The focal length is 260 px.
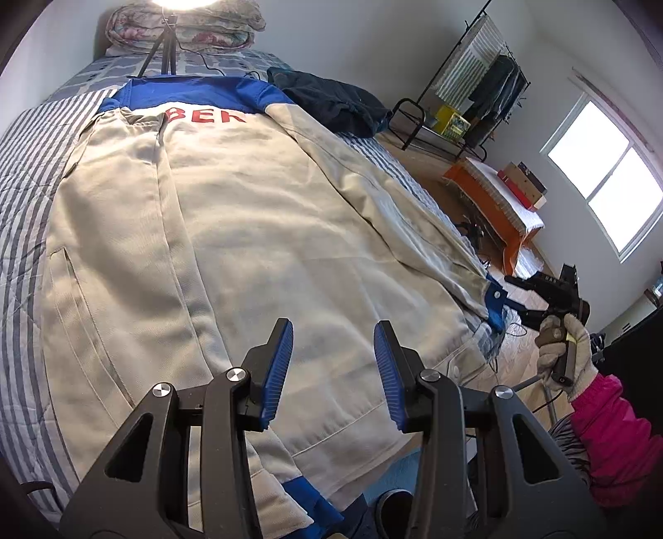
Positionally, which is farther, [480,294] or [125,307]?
[480,294]

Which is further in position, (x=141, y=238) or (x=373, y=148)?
(x=373, y=148)

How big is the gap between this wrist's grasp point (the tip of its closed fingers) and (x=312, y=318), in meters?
0.111

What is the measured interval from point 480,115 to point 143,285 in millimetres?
2681

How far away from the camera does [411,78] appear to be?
1.733m

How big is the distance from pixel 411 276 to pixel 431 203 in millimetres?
281

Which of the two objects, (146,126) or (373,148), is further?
(373,148)

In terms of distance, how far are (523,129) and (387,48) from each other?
2.145 meters

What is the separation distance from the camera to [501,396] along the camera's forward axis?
61mm

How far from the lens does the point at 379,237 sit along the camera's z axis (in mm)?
373

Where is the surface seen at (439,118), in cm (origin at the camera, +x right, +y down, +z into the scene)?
(100.1, -134.2, 198.1)

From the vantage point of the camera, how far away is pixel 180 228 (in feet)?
0.675

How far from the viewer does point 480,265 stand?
1.467ft

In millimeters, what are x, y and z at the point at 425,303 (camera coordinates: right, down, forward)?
(124, 56, 324)

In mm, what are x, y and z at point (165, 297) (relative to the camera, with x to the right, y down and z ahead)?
(-126, 27, 163)

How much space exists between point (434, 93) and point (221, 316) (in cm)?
244.7

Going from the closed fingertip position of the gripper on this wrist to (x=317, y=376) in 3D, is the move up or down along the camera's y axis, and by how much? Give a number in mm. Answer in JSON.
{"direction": "down", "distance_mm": 60}

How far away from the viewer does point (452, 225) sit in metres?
0.536

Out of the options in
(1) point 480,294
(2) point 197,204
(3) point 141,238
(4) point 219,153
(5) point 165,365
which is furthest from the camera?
(1) point 480,294

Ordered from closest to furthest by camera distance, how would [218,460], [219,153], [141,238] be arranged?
[218,460], [141,238], [219,153]

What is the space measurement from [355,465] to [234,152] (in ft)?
1.331

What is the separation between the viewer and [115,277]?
150 mm

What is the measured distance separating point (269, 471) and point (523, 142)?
3664 millimetres

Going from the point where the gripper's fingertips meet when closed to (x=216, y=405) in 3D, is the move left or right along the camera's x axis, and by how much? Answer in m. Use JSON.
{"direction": "left", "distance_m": 0.035}

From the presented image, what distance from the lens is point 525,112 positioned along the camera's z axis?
2122 millimetres

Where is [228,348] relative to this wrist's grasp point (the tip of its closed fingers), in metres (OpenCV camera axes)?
(-0.079, 0.031, 0.046)

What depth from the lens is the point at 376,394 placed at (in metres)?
0.210
